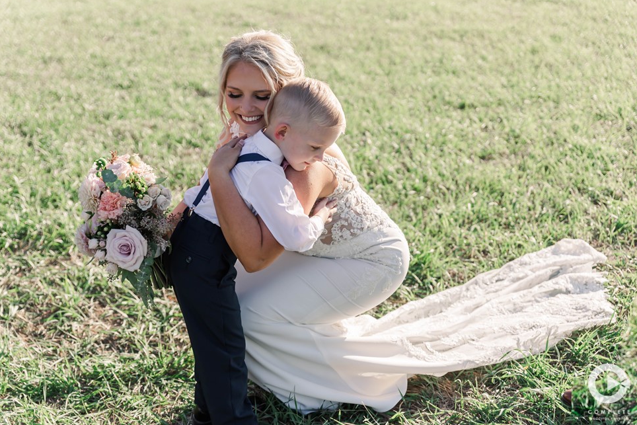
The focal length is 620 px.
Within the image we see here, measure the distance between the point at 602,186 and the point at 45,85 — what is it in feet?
22.4

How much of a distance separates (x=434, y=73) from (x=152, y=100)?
3.85 m

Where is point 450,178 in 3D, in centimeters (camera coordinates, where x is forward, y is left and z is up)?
(578, -124, 32)

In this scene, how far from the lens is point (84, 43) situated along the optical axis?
9.77 meters

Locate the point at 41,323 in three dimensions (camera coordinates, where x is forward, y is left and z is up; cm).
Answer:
(423, 189, -76)

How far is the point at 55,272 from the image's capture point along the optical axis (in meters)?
4.64

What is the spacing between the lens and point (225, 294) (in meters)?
3.00

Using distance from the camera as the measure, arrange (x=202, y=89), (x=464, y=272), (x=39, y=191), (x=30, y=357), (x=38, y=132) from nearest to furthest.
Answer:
(x=30, y=357), (x=464, y=272), (x=39, y=191), (x=38, y=132), (x=202, y=89)

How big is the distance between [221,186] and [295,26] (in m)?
8.50

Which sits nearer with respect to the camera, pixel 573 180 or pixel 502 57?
pixel 573 180

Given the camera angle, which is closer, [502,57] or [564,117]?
[564,117]

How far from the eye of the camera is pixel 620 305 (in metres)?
4.08

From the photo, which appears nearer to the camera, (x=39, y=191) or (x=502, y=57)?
(x=39, y=191)

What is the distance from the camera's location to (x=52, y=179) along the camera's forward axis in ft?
19.0

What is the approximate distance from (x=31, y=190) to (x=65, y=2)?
801cm

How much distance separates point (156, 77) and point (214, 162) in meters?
6.02

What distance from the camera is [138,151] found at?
6.44 metres

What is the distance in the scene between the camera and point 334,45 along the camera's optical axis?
9825 millimetres

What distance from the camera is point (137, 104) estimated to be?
7577 mm

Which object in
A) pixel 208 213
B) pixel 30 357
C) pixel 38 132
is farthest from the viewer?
pixel 38 132

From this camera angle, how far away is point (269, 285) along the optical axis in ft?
11.1

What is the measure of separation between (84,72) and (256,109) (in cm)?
628

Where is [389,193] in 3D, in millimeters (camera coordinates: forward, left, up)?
(5613, -643, 168)
